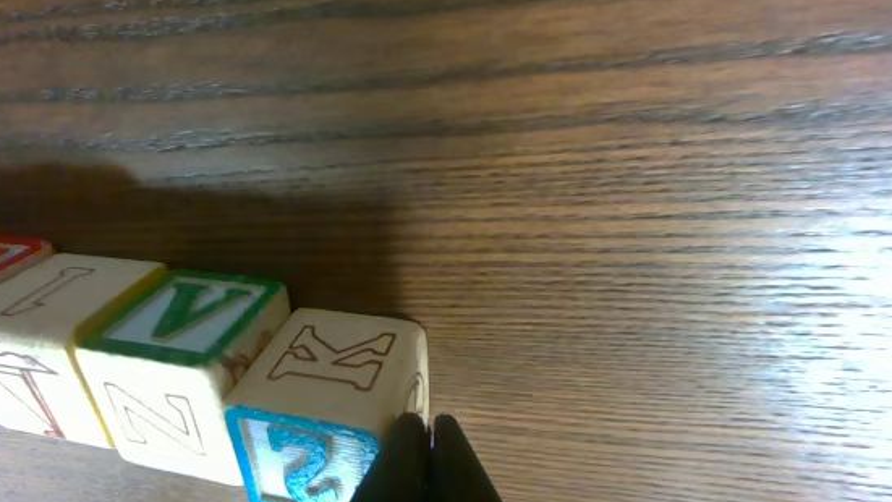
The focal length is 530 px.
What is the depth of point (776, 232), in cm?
8.5
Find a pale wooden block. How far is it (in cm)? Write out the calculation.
Pixel: (337, 378)
Edges: (246, 488), (404, 321)
Size in the image = sqrt((404 - 246)^2 + (488 - 321)^2) = 230 px
Real size ≈ 4.4 cm
Distance = focal length * real size / size in the image = 530 * 4.4 / 230 = 10.1 cm
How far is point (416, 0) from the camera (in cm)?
8.2
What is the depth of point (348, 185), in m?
0.10
